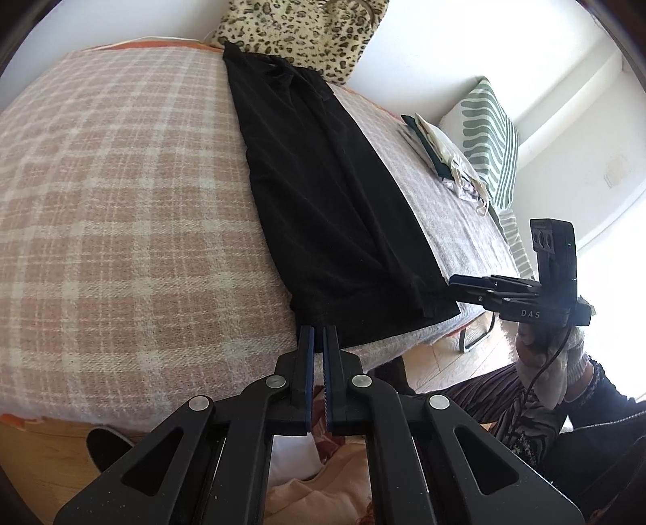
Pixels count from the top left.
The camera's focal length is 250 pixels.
What is the distance between the camera and the striped pillow at <489, 133> in centimeters?
68.5 cm.
Which is the closer of the two, the spot at pixel <439, 167> or the spot at pixel <135, 269>?
The spot at pixel <135, 269>.
How far into the scene is the spot at pixel <295, 393>, counting from the camera in centimeters?
7.0 cm.
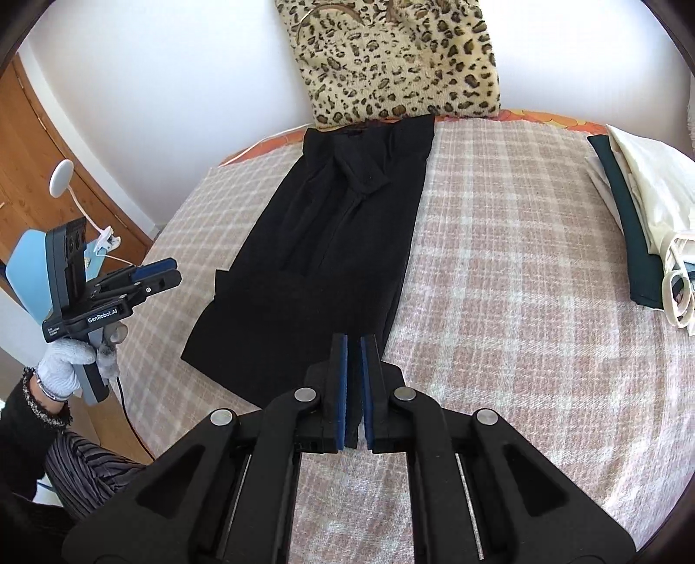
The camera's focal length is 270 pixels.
What is the distance between the camera and the spot at pixel <460, 251> in centimeters?
21.8 cm.
Which is the closer of the two, the spot at pixel <526, 191> or the spot at pixel <181, 128>?
The spot at pixel <526, 191>.
How far into the scene is the spot at pixel <303, 433>, counting from the camera in centimeters?
6.4 cm.
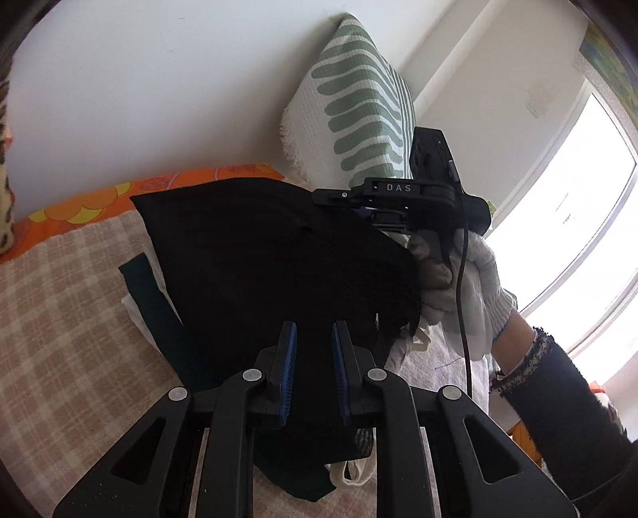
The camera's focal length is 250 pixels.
What is the distance between the camera and the black garment at <255, 255> in centimeters?
17.2 cm.
Which is the closer of the two, the green-striped pillow at <359, 100> or the spot at pixel <347, 244>?
The spot at pixel <347, 244>.
How far into the scene is the spot at pixel <452, 290>, counting from the camera in centimeters?
19.7 cm.
